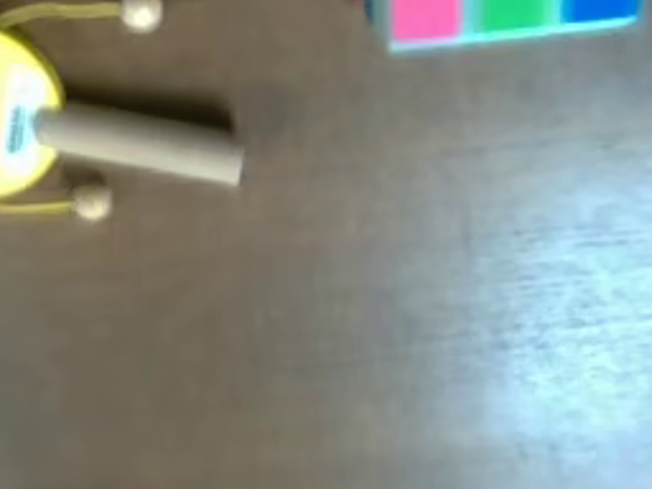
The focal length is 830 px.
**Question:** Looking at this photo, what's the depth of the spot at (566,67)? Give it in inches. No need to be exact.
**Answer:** 10in.

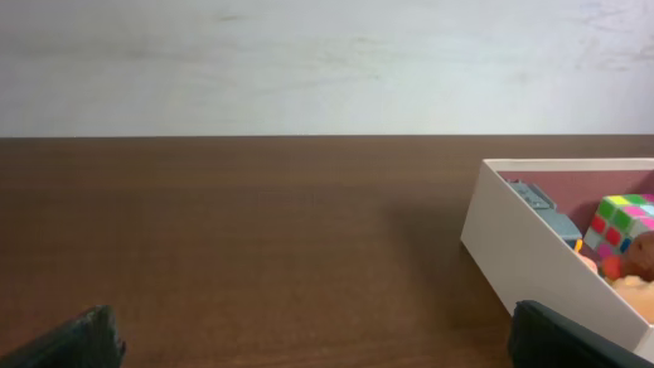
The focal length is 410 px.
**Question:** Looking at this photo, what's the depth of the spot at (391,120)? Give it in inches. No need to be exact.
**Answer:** 26in.

